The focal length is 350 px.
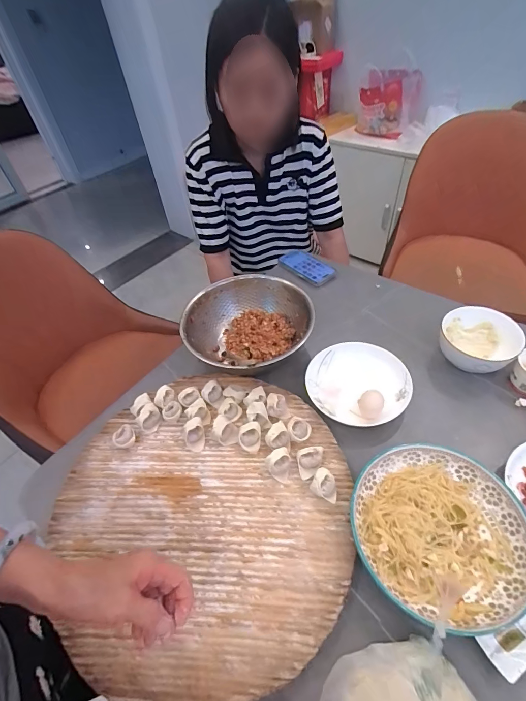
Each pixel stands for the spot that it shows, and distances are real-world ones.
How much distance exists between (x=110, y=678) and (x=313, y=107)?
8.577 feet

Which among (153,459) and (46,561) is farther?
(153,459)

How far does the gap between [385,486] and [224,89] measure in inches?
30.53

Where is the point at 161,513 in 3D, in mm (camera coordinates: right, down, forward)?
(-143, 232, 499)

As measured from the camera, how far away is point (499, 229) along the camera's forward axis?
1.663 m

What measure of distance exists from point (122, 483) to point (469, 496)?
0.502m

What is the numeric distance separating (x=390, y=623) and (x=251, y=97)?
0.906 m

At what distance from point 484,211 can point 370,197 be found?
51.3 cm

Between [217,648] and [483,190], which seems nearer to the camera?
[217,648]

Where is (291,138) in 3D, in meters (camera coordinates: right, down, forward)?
(0.073, -0.531, 0.880)

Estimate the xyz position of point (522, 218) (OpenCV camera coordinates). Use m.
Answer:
(1.199, -0.611, 1.618)

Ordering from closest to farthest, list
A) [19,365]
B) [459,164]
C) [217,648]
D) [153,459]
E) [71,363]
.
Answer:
[217,648] < [153,459] < [19,365] < [71,363] < [459,164]

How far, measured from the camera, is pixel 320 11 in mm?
1634

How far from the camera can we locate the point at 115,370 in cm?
109.9

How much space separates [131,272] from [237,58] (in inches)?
65.62

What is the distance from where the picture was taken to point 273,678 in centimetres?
37.5

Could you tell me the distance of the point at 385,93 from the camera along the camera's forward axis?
5.387ft

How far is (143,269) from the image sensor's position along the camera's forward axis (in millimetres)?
2120

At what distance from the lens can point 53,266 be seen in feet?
3.311

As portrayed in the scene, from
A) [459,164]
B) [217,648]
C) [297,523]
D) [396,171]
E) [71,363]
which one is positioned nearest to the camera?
[217,648]

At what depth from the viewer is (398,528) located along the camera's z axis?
1.469 feet

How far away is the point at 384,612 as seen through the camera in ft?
1.345

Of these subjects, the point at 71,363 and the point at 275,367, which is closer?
the point at 275,367
